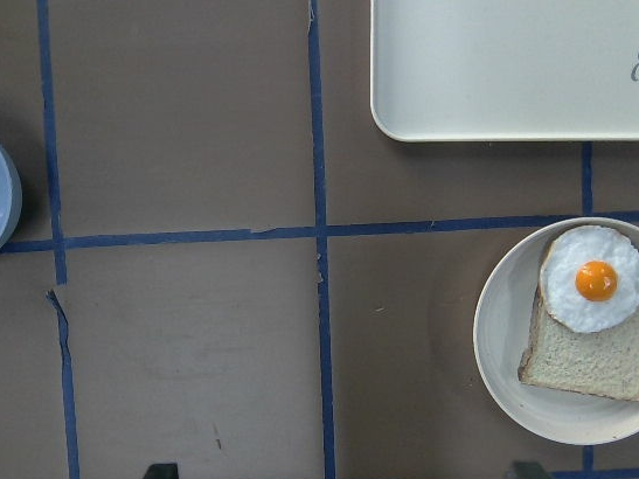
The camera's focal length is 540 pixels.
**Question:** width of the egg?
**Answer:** 9.0 centimetres

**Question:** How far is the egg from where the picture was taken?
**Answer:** 45.6 centimetres

